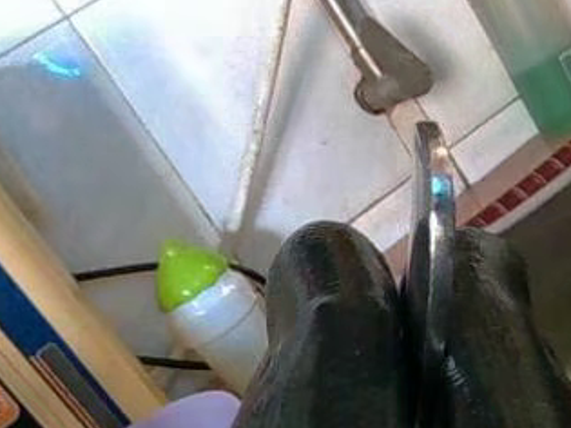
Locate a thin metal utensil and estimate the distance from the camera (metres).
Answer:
(426, 194), 0.083 metres

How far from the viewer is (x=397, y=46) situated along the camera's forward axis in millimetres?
513

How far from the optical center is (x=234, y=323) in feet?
1.46

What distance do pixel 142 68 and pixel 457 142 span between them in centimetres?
25.6

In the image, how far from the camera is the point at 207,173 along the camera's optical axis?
1.798 feet

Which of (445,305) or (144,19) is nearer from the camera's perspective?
(445,305)

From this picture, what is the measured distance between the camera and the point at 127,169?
0.53 m

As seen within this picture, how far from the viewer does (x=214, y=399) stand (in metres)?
0.33

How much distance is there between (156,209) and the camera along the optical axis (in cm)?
53.9

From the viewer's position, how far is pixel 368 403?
0.06 metres

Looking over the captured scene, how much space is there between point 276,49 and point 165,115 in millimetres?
96

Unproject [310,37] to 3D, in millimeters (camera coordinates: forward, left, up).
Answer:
(565, -20, 135)

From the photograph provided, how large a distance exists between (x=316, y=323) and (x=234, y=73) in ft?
1.62

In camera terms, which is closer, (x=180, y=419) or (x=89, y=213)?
(x=180, y=419)

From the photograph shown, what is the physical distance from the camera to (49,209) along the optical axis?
1.710 ft

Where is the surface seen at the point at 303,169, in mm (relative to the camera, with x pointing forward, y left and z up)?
(566, -14, 34)

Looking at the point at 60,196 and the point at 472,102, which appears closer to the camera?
the point at 60,196
